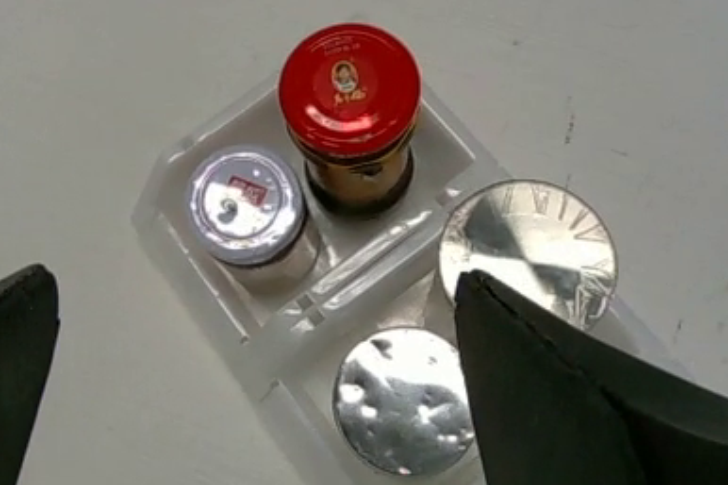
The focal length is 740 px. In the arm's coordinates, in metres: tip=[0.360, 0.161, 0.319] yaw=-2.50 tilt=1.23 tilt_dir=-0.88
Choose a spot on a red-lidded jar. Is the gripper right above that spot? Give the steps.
Red-lidded jar: at (351, 80)
Going straight down, the gripper lands at: (353, 398)
Offset right in the picture ≈ 0.012 m
Offset up in the picture ≈ 0.132 m
Picture right, in the arm's axes = (cos(yaw), sin(yaw)) = (cos(-2.50), sin(-2.50)) = (-0.801, -0.598)
Picture up, in the arm's axes = (-sin(yaw), cos(yaw)) = (0.598, -0.801)
Move = offset right × picture right + offset up × picture up = 0.012 × (-0.801, -0.598) + 0.132 × (0.598, -0.801) = (0.069, -0.113) m
New position = tip + move = (0.360, 0.161) + (0.069, -0.113) = (0.429, 0.048) m
Length of the move = √(0.069² + (-0.113)²) = 0.132 m
Lined up (within 0.02 m)? 0.132 ≥ 0.02, so no
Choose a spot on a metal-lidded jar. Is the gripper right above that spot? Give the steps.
Metal-lidded jar: at (246, 206)
Going straight down, the gripper lands at: (353, 398)
Offset right in the picture ≈ -0.046 m
Offset up in the picture ≈ 0.087 m
Picture right, in the arm's axes = (cos(yaw), sin(yaw)) = (cos(-2.50), sin(-2.50)) = (-0.801, -0.598)
Picture up, in the arm's axes = (-sin(yaw), cos(yaw)) = (0.598, -0.801)
Move = offset right × picture right + offset up × picture up = -0.046 × (-0.801, -0.598) + 0.087 × (0.598, -0.801) = (0.089, -0.042) m
New position = tip + move = (0.360, 0.161) + (0.089, -0.042) = (0.449, 0.119) m
Length of the move = √(0.089² + (-0.042)²) = 0.098 m
Lined up (within 0.02 m)? 0.098 ≥ 0.02, so no
